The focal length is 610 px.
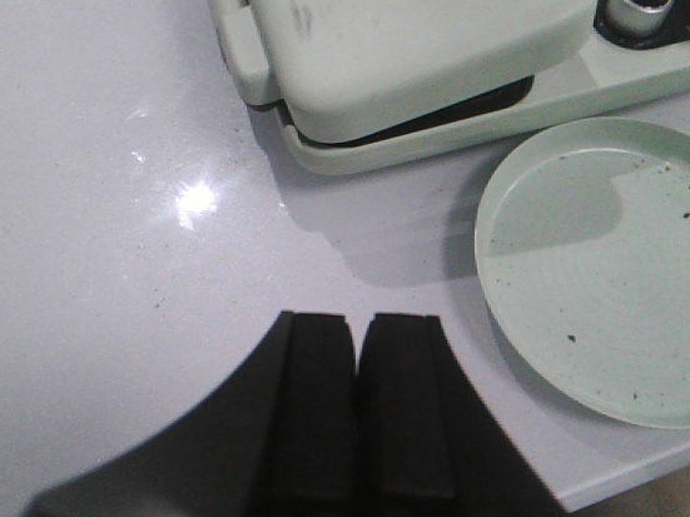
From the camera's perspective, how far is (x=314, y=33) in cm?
30.1

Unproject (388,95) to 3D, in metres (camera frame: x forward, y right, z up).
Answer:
(0.295, 0.021, 0.079)

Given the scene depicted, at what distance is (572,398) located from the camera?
314 mm

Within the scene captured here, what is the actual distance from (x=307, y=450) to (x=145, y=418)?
27.8 centimetres

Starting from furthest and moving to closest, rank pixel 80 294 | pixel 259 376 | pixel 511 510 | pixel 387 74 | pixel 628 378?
1. pixel 80 294
2. pixel 628 378
3. pixel 387 74
4. pixel 259 376
5. pixel 511 510

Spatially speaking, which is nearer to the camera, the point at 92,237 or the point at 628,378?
the point at 628,378

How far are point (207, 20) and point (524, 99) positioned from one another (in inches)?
9.34

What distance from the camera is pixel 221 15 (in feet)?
1.10

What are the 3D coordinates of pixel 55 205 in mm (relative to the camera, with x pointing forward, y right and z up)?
(381, -177, 32)

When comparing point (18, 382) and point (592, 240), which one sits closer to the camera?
point (18, 382)

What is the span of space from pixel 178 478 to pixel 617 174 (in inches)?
14.71

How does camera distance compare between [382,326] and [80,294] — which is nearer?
[382,326]

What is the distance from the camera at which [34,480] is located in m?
0.32

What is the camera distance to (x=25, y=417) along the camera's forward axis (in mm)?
334

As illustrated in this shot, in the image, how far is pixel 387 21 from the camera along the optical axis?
297 millimetres

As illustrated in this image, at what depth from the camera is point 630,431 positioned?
0.33 meters

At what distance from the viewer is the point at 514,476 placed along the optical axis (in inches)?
2.97

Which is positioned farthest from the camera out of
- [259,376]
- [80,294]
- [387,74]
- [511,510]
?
[80,294]

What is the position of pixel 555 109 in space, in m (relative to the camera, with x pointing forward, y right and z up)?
(0.352, 0.123, 0.087)

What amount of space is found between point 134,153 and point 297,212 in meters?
0.11

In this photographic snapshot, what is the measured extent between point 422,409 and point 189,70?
385 mm

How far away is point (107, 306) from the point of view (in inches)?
14.04
